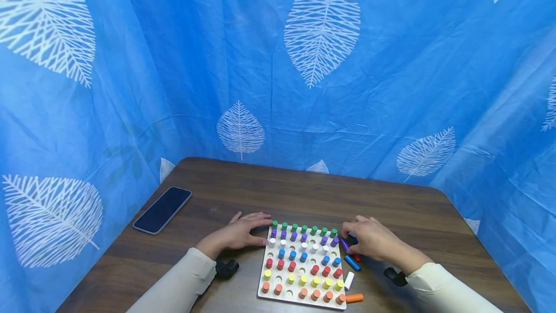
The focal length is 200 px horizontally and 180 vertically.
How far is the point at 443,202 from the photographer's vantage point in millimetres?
710

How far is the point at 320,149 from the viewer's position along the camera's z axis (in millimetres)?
713

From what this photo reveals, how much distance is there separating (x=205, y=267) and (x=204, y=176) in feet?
1.263

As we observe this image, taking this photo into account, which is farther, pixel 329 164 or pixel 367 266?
pixel 329 164

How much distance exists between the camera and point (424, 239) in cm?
59.1

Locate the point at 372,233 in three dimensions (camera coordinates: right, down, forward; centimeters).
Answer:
(21.3, 18.9, 45.0)

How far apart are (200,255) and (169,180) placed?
37.9cm

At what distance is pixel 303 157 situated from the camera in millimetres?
739

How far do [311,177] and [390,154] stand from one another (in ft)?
0.931

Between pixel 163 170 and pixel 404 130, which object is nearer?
pixel 404 130

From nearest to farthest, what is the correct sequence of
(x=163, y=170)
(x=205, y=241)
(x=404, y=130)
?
(x=205, y=241) → (x=404, y=130) → (x=163, y=170)

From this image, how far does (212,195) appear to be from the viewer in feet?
2.181

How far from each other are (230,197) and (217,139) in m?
0.231

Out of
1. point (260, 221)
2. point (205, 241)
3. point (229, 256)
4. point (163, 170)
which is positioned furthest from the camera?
point (163, 170)

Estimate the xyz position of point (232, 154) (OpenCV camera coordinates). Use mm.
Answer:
(-164, -10, 763)

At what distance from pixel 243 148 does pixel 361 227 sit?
46.2 centimetres

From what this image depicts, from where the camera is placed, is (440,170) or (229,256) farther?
(440,170)

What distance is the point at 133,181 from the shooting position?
551 millimetres

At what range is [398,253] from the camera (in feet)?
1.328

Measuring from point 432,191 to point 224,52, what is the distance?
2.845 feet

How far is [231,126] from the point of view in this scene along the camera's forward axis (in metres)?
0.663

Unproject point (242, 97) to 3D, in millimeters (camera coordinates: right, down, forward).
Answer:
(-97, -191, 593)

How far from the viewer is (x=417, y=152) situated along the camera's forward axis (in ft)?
2.192
